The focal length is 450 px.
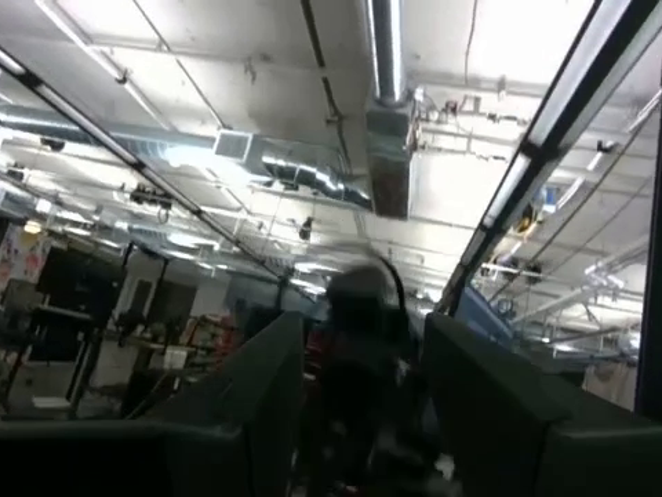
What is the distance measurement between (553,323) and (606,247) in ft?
4.10

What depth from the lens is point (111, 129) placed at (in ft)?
13.28

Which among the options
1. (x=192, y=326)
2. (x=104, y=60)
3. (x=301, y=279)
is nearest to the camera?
(x=104, y=60)

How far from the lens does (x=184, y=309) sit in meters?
4.63

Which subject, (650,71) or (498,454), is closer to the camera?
(498,454)

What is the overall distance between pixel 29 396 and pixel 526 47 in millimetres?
4597

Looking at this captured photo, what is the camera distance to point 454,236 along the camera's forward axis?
14.784ft

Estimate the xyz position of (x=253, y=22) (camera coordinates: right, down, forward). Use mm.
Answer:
(-469, -1352, 2672)

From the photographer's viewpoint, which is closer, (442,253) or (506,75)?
(506,75)

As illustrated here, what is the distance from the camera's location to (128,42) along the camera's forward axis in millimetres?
3108

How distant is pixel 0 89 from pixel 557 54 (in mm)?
4611

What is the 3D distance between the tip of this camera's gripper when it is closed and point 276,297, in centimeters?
487.3

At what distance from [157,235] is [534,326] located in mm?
4319

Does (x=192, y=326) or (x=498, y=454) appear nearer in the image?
(x=498, y=454)

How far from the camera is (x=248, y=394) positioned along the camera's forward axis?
2.57 inches

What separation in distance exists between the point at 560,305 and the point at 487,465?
5535mm

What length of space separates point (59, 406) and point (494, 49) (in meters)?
4.31

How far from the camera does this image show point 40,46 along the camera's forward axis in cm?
335.3

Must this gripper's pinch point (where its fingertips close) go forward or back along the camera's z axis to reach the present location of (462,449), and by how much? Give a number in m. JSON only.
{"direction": "back", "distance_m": 0.027}

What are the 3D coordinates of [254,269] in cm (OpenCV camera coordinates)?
(-87.0, 24.3, 505.9)

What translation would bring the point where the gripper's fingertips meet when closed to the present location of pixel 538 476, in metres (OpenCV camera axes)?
(0.019, 0.010, -0.051)

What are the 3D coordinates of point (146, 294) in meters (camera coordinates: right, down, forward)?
(-1.913, 0.480, 4.595)

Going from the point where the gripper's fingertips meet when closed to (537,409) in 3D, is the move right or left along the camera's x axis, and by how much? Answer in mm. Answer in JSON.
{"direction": "right", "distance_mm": 20}

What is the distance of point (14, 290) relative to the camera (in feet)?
13.69

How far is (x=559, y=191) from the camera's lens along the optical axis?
339.3cm

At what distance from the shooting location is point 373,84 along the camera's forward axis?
250.4 centimetres

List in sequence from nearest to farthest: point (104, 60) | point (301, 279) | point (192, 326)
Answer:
point (104, 60)
point (192, 326)
point (301, 279)
